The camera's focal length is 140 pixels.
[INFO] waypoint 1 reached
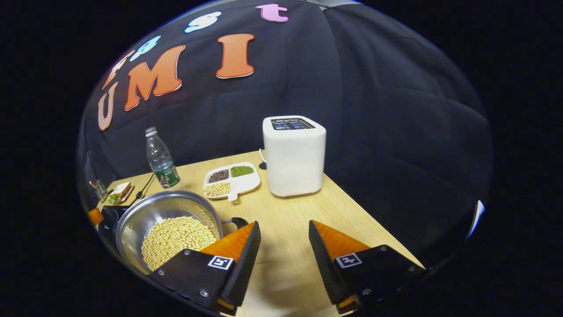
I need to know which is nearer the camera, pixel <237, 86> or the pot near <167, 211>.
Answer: the pot near <167, 211>
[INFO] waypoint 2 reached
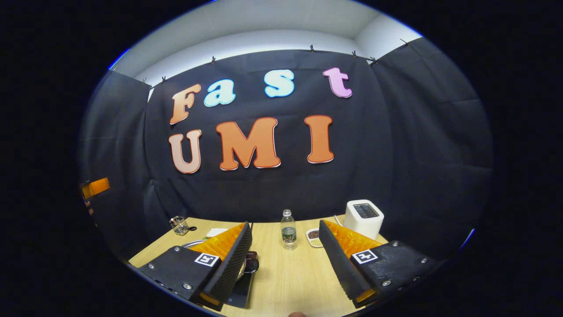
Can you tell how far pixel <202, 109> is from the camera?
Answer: 79.1 cm
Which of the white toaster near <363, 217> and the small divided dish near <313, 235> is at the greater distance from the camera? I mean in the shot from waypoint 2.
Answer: the small divided dish
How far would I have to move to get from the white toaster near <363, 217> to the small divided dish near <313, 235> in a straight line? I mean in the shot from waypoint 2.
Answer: 25.7 cm
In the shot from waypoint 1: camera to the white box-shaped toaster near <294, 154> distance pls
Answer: 25.3 cm
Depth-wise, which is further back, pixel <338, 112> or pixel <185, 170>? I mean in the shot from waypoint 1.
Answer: pixel <338, 112>
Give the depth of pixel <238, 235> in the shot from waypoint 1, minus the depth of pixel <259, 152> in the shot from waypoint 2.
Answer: -68.1 cm
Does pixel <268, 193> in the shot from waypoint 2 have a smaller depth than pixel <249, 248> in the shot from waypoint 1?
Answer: no
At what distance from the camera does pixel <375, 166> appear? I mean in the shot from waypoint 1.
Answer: 55.8 cm
